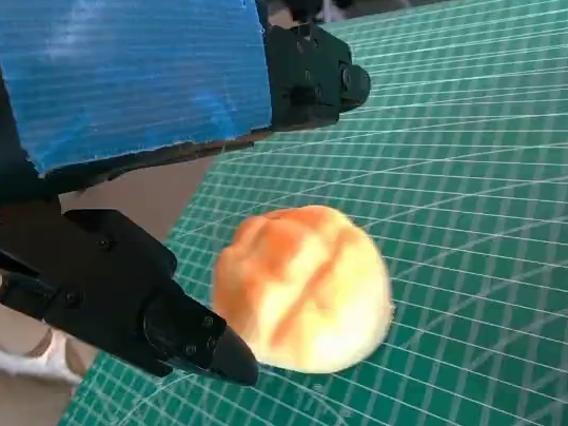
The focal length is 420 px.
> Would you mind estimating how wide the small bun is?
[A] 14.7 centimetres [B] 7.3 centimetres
B
